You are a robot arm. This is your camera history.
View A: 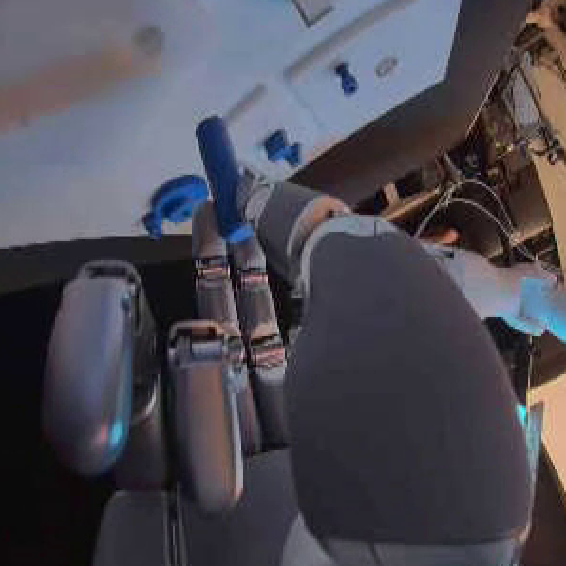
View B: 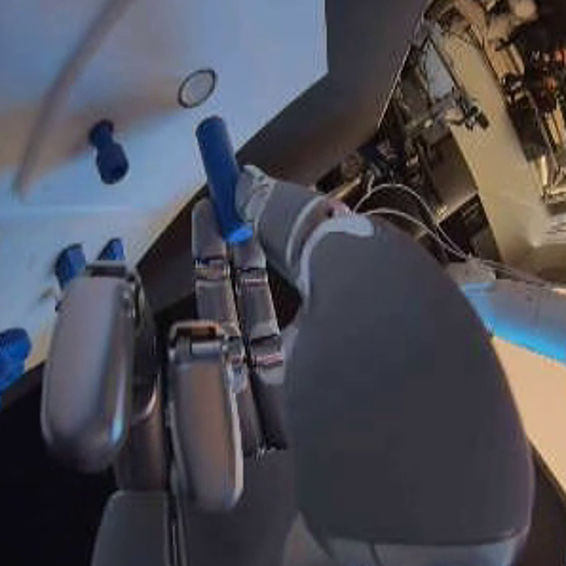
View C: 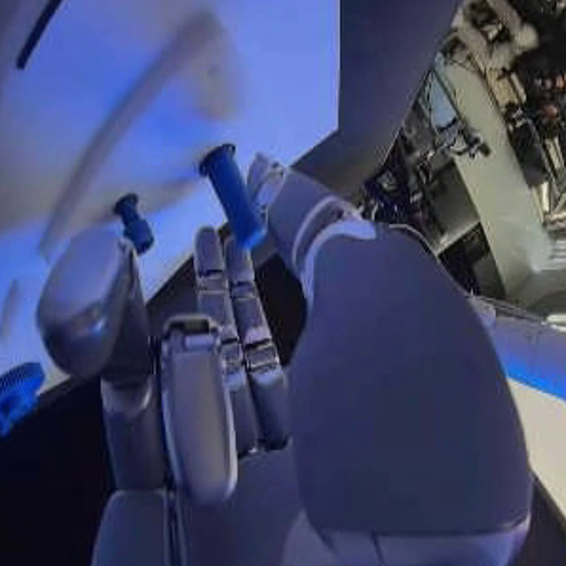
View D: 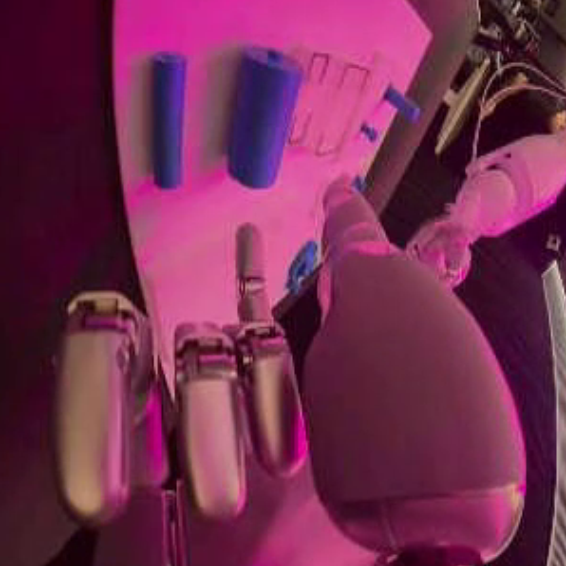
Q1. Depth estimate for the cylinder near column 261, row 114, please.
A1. Close to 0.123 m.

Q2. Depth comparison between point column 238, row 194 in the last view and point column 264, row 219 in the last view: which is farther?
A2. Point column 264, row 219 in the last view lies farther out.

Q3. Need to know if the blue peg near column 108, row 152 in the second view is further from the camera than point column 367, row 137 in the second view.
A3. No.

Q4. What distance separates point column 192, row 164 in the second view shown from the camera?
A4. Somewhere near 0.182 m.

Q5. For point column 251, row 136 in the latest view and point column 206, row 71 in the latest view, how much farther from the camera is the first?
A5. The gap is 0.022 m.

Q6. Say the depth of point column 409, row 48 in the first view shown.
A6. Estimated at 0.181 m.

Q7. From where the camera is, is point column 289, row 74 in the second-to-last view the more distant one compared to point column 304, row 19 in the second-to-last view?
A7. Yes.

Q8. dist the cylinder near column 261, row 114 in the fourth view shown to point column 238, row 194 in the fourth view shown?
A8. It's about 0.072 m.

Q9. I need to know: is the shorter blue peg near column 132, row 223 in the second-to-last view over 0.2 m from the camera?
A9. No.

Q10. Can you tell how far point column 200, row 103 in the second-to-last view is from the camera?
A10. Approximately 0.092 m.

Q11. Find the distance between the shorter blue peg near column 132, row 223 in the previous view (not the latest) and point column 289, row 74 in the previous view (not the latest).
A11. They're about 0.094 m apart.

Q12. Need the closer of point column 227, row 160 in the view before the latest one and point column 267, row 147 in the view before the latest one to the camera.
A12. It looks like point column 227, row 160 in the view before the latest one is nearer.

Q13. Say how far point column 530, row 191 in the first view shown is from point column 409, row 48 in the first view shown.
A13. Best guess: 1.475 m.

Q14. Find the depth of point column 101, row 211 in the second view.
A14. 0.139 m, roughly.

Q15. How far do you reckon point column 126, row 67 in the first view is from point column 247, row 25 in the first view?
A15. Somewhere around 0.073 m.

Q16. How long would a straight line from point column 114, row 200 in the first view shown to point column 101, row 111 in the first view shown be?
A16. Around 0.098 m, point to point.

